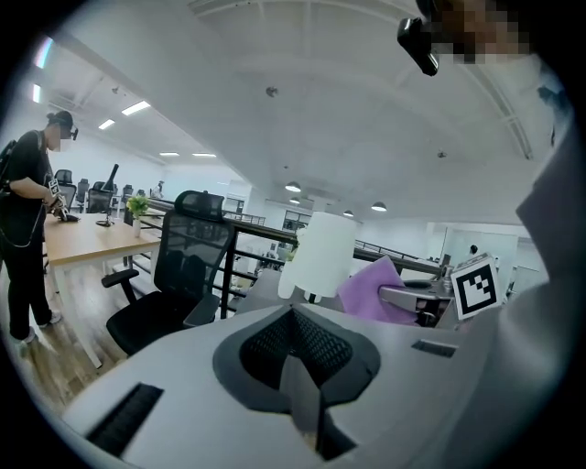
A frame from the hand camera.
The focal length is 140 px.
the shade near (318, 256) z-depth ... 29 centimeters
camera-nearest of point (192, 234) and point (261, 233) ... Point (192, 234)
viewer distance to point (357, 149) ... 308 centimeters
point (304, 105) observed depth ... 219 centimeters
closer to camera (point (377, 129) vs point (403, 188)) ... Point (377, 129)
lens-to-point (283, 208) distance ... 787 centimeters
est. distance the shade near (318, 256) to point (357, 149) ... 394 centimeters
